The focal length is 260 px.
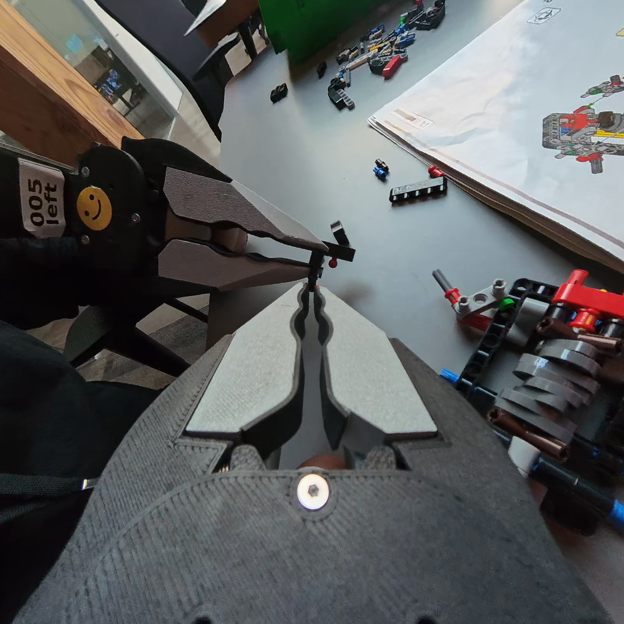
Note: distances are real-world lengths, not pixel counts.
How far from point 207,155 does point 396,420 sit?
3.029 metres

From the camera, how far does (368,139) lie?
0.251 m

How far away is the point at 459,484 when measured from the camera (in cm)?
5.5

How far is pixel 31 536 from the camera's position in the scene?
0.176m

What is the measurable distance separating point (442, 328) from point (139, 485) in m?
0.145

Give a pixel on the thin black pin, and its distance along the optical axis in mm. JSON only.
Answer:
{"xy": [315, 268], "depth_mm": 150}

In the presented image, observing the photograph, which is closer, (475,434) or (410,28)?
(475,434)

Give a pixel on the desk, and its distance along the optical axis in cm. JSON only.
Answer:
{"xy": [388, 256], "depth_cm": 18.4}

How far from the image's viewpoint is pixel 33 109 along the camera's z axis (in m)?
0.603

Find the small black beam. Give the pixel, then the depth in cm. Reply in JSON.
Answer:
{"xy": [341, 252], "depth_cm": 16.2}

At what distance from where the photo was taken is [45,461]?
199 mm

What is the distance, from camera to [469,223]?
6.54 inches

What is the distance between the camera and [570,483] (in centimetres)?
7.5

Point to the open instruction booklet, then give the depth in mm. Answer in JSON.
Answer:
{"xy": [506, 94], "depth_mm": 192}

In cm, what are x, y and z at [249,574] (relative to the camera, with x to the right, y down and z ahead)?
(-1.0, 4.0, 4.0)

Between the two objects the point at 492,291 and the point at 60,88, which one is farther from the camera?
the point at 60,88

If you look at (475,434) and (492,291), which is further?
(492,291)

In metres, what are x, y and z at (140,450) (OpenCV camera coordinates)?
(-0.039, 0.032, 0.060)

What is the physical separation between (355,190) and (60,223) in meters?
0.210

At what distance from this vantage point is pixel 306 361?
0.178m

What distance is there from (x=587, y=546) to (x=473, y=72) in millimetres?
315
